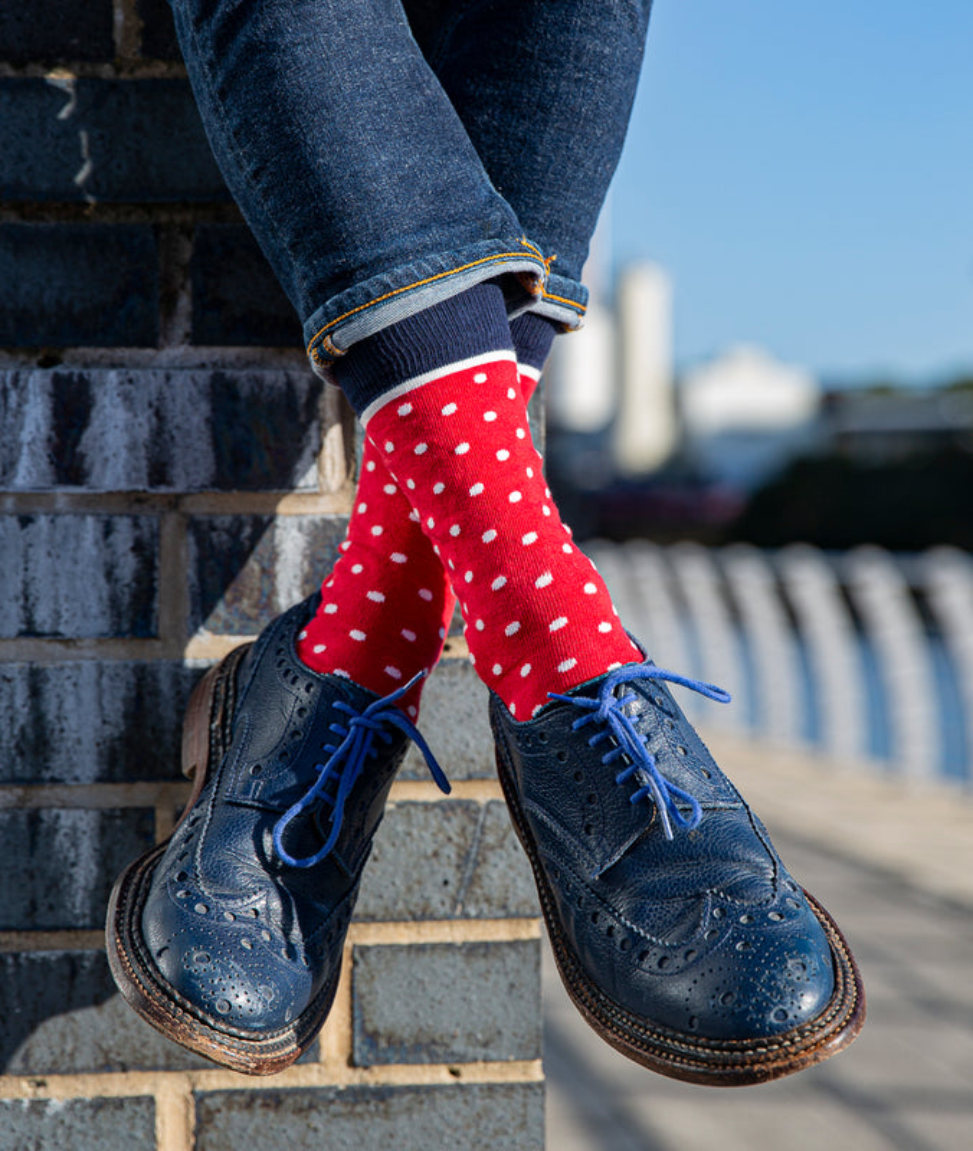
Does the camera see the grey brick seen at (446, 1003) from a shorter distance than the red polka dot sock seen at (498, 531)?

No

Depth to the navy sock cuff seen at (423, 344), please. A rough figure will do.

That's 801mm.

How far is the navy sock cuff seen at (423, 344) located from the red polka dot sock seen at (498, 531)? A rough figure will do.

I get 91mm.

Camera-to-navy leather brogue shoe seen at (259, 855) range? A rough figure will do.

Roughly 849mm from the viewpoint.

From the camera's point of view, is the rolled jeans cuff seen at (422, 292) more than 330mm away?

Yes

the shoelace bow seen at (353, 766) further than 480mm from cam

Yes

